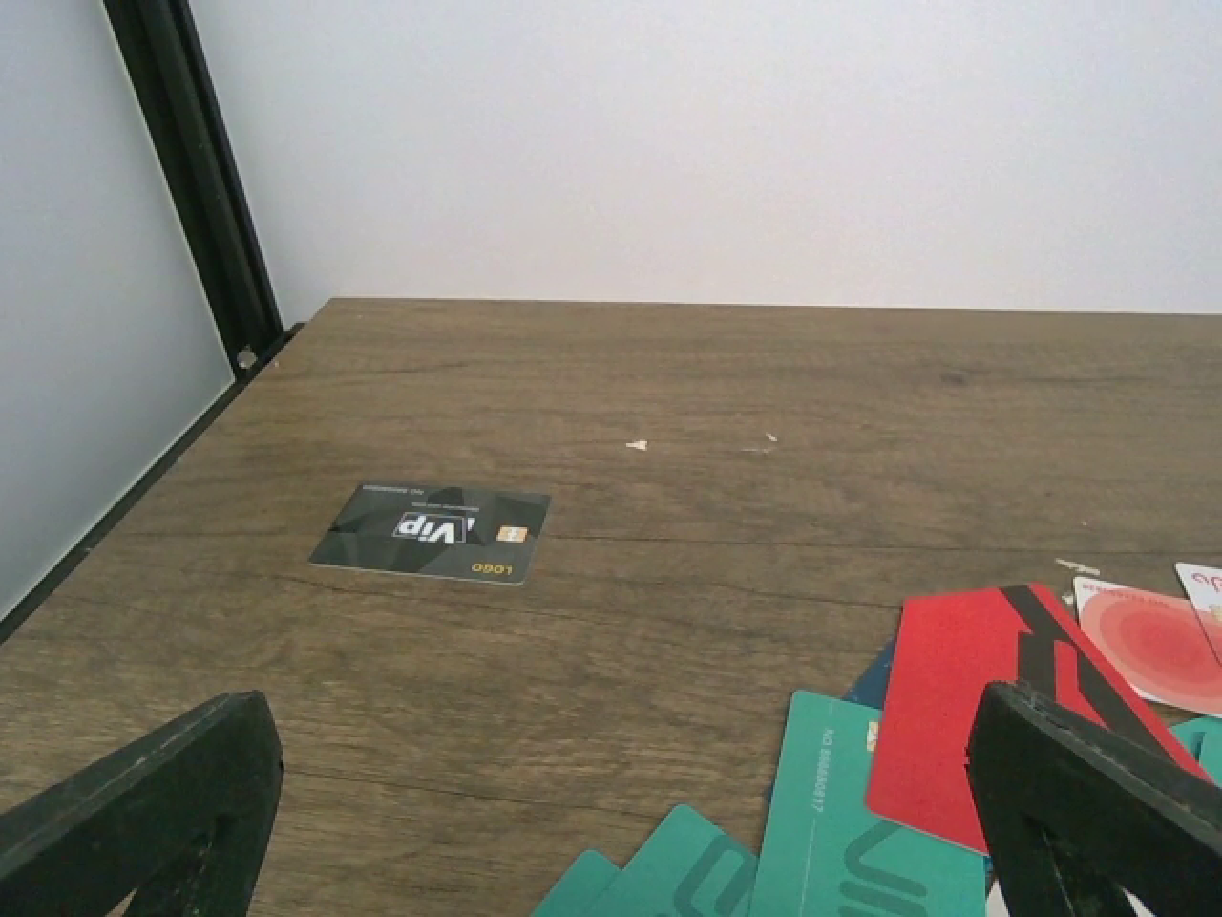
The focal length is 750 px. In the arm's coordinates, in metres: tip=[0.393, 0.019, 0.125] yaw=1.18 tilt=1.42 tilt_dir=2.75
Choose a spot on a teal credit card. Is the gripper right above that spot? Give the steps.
Teal credit card: at (690, 870)
Going straight down, the gripper lands: below the image
Gap right in the image: about 0.018 m
Gap up in the image: about 0.041 m
Image right, in the arm's axes = (cos(yaw), sin(yaw)) = (cos(1.18), sin(1.18)) = (0.381, 0.925)
Image up, in the arm's axes = (-sin(yaw), cos(yaw)) = (-0.925, 0.381)
Move = gap right * image right + gap up * image up = 0.018 * (0.381, 0.925) + 0.041 * (-0.925, 0.381) = (-0.031, 0.032) m
New position = tip + move = (0.393, 0.019) + (-0.031, 0.032) = (0.362, 0.051) m
Length of the move = sqrt((-0.031)^2 + 0.032^2) = 0.045 m
Lined up (within 0.02 m)? 0.045 >= 0.02, so no
